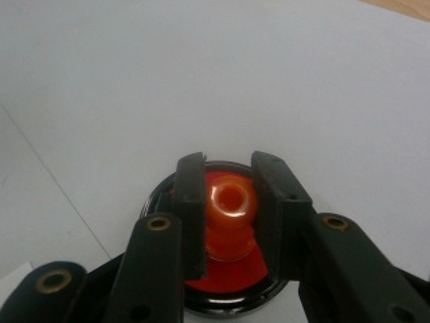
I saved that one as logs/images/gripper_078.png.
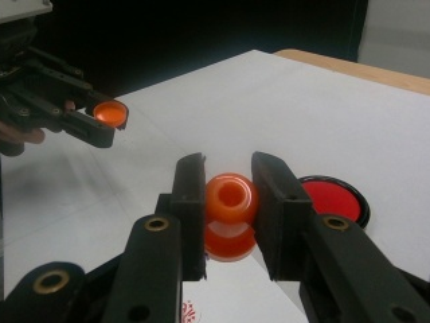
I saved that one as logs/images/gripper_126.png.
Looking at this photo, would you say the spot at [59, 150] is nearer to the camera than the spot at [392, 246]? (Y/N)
N.
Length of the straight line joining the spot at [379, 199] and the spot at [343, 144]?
~8.5 centimetres.
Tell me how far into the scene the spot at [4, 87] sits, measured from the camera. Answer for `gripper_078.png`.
~20.1 centimetres.
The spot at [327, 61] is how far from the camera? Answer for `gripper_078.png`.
~21.6 centimetres.
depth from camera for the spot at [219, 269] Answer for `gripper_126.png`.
~21.5 centimetres.
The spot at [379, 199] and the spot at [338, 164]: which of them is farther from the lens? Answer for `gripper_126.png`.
The spot at [338, 164].
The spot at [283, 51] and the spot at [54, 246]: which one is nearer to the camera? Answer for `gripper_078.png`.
The spot at [54, 246].
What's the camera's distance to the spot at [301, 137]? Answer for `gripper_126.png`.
~33.9 centimetres.
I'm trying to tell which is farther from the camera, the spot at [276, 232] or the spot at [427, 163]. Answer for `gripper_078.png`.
The spot at [427, 163].
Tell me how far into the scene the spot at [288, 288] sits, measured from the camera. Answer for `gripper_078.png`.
~11.8 centimetres.
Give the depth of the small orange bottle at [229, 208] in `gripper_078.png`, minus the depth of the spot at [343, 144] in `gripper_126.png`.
-22.7 centimetres.
